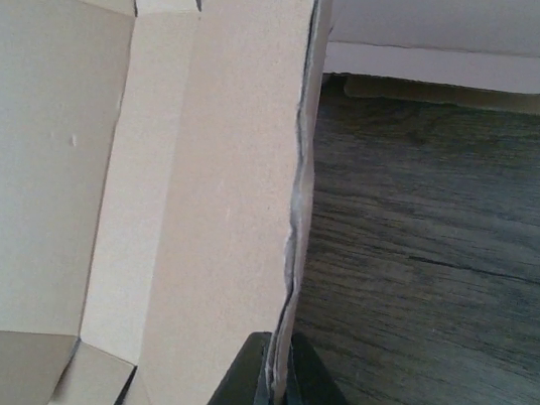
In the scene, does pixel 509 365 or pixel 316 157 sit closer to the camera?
pixel 509 365

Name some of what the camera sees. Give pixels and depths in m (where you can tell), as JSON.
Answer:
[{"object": "table", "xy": [453, 224], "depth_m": 0.219}, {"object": "side panel", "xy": [222, 173]}]

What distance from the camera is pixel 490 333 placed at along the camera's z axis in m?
0.191

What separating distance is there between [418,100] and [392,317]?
0.142m

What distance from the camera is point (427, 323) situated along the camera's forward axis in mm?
206

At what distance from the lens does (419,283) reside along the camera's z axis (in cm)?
21.5

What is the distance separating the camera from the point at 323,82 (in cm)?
30.2

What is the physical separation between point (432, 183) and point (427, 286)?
0.062m

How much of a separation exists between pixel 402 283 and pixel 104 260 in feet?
0.546

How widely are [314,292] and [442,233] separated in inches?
3.26

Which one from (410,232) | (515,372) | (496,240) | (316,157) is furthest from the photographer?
(316,157)

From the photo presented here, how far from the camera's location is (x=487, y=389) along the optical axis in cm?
18.2

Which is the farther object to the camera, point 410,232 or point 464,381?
point 410,232

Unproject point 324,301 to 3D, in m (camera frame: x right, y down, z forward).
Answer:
(0.033, 0.061, 0.238)

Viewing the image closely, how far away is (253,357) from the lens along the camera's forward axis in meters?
0.077

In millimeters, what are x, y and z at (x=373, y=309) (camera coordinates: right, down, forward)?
(59, 61, 222)

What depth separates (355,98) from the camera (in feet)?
0.942

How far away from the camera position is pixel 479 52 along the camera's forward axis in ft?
0.811
